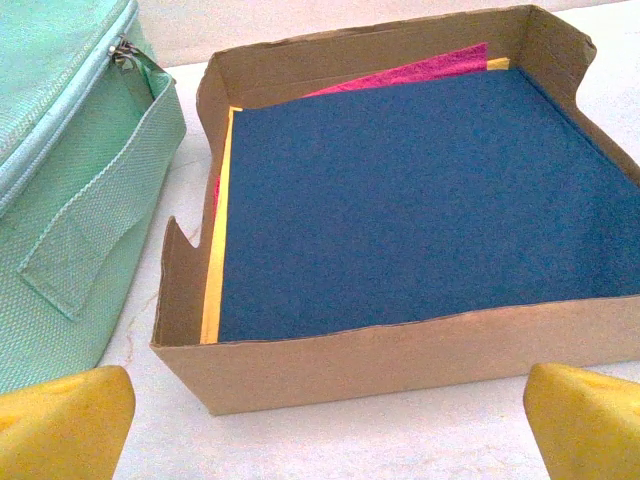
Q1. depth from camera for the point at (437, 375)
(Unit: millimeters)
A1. 141

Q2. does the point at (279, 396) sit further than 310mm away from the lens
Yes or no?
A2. No.

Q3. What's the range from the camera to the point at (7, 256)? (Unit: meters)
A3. 0.130

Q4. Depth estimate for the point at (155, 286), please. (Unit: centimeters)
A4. 20.3

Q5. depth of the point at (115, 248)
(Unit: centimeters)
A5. 18.6

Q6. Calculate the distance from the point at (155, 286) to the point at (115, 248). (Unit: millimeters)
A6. 29

